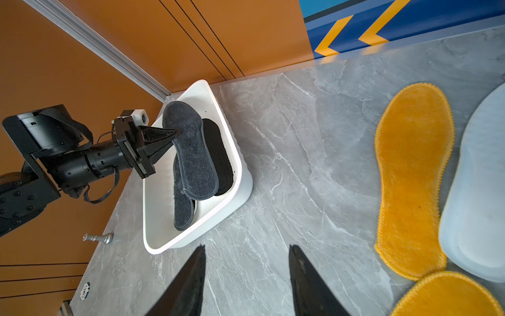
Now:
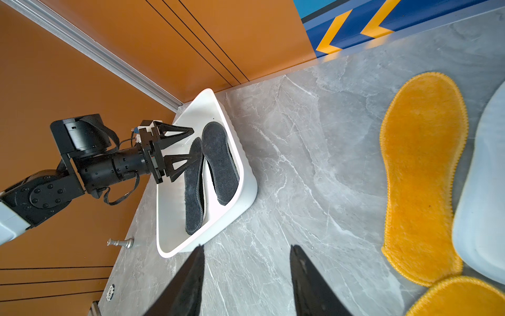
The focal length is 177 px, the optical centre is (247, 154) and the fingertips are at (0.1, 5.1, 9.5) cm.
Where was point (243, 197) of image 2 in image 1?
[238, 193]
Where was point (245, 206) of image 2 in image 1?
[240, 203]
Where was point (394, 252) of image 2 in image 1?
[386, 249]
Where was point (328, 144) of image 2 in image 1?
[324, 144]
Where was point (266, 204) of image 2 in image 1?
[261, 201]
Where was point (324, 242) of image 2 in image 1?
[319, 239]
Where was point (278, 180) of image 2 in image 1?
[273, 177]
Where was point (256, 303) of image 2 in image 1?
[249, 299]
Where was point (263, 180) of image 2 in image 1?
[258, 176]
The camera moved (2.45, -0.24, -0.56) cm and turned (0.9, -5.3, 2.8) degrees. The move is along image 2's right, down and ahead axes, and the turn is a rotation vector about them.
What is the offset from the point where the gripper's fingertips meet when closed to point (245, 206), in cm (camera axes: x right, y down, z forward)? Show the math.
Same point in image 1: (240, 203)
Lens distortion: small
Without the rotation = (240, 203) rotated by (-0.9, 5.3, -2.8) degrees = (259, 206)
Disparity in x = 259 - 245 = 14 px
Pixels from centre = 259 - 247 = 12 px
Depth = (focal length * move right - pixels from centre * move ahead) / disparity = (177 * 2.45 - 12 * (-0.56)) / 14 = (433.65 - (-6.72)) / 14 = 440.37 / 14 = 31.5 cm
Right of the camera ≈ -0.3 cm
Down from the camera ≈ 8.7 cm
From the fingertips = (right, down, depth) - fingertips = (-0.3, 8.7, 31.5) - (0.1, 5.1, 9.5) = (-0.4, 3.6, 22.0) cm
Between the fingers? no
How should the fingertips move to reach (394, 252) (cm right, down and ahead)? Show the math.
Same point in image 1: (386, 249)
Lens distortion: small
Without the rotation = (386, 249) rotated by (-0.9, 5.3, -2.8) degrees = (421, 253)
Disparity in x = 421 - 394 = 27 px
Pixels from centre = 421 - 247 = 174 px
Depth = (focal length * move right - pixels from centre * move ahead) / disparity = (177 * 2.45 - 174 * (-0.56)) / 27 = (433.65 - (-97.44)) / 27 = 531.09 / 27 = 19.7 cm
Right of the camera ≈ 16.5 cm
Down from the camera ≈ 10.2 cm
From the fingertips = (right, down, depth) - fingertips = (16.5, 10.2, 19.7) - (0.1, 5.1, 9.5) = (16.4, 5.1, 10.2) cm
Between the fingers? no
